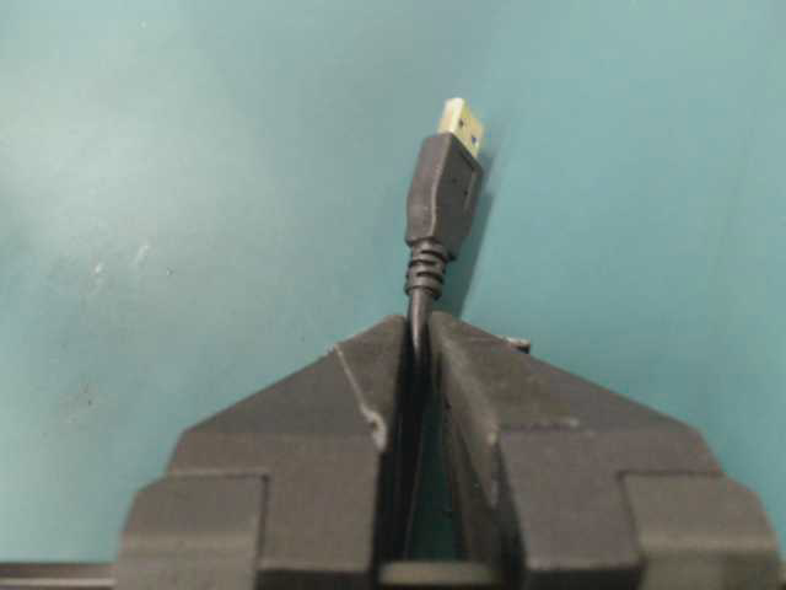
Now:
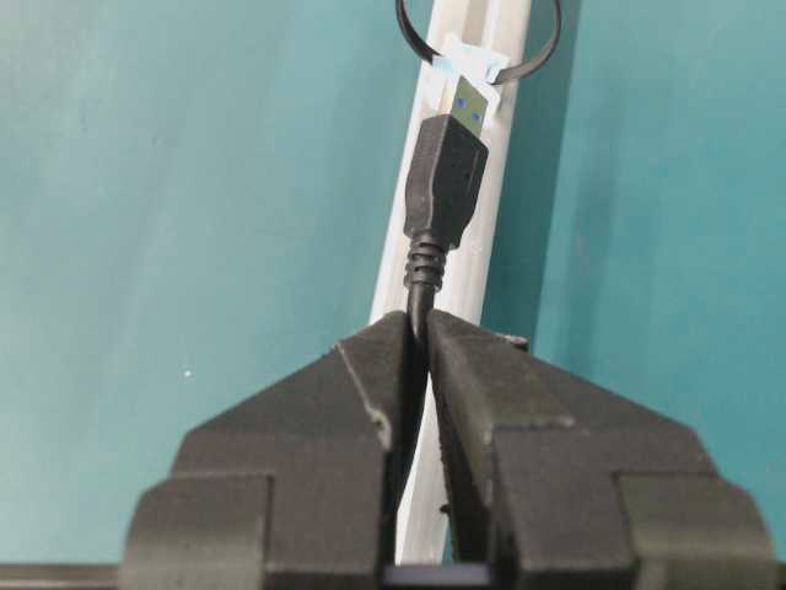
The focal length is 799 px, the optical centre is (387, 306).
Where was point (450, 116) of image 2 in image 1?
moved
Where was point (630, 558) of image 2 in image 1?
on the gripper
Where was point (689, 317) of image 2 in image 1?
out of view
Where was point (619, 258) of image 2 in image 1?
out of view
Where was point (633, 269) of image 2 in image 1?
out of view
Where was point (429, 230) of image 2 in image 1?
moved
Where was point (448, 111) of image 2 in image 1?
moved
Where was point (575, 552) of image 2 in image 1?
on the gripper
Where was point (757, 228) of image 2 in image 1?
out of view
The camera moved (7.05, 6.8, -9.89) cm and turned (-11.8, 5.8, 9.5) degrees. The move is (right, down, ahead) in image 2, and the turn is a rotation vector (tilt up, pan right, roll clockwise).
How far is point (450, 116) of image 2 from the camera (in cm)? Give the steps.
Same point in image 1: it moved, so can't triangulate
Estimated depth ~ 16.4 cm
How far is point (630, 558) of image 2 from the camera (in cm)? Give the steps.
Same point in image 1: it moves with the camera, so can't triangulate
Estimated depth ~ 6.4 cm
